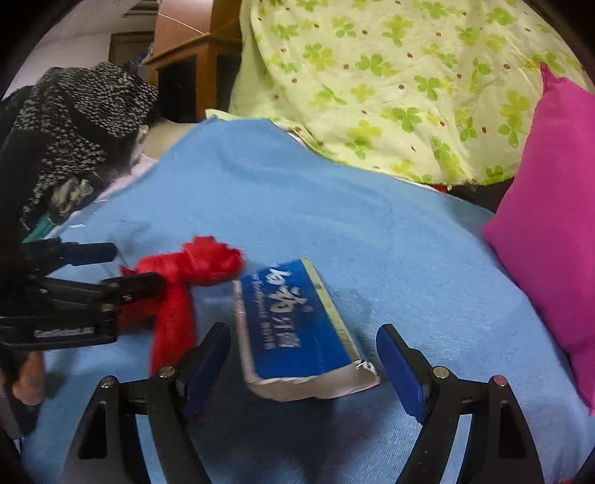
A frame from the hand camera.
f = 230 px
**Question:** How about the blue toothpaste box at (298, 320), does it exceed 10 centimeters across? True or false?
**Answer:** False

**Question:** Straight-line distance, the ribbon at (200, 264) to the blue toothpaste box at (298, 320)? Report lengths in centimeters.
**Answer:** 9.7 centimeters

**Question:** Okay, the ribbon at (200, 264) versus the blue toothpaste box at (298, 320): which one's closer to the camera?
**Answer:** The blue toothpaste box

